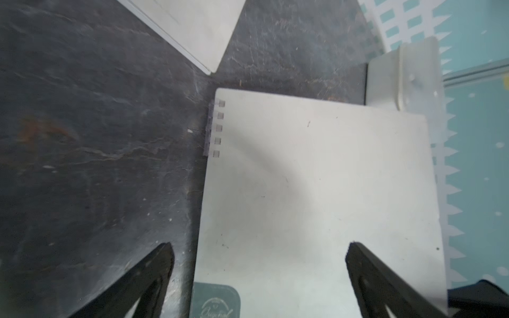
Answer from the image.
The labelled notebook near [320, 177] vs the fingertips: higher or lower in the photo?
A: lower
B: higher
B
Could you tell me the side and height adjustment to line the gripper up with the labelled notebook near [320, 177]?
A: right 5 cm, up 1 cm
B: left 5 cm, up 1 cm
A
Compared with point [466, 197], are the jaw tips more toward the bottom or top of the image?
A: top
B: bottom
B
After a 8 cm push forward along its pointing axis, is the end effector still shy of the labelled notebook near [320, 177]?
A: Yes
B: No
B
